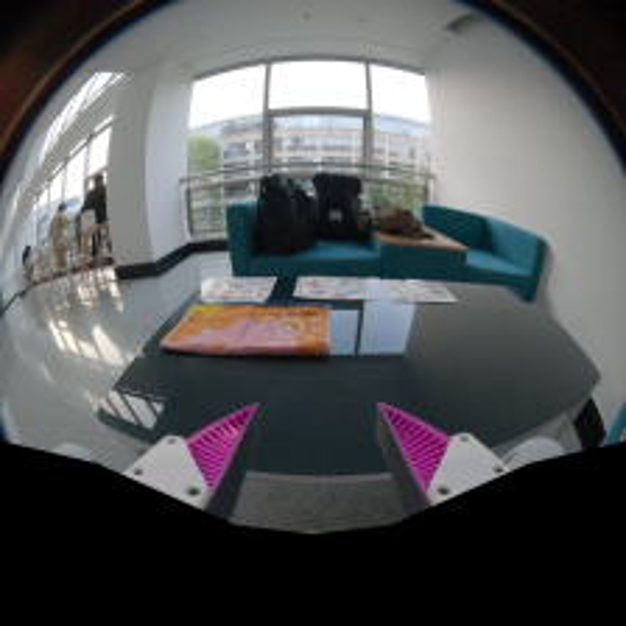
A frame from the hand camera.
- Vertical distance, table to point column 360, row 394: 0 mm
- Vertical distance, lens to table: 282 mm
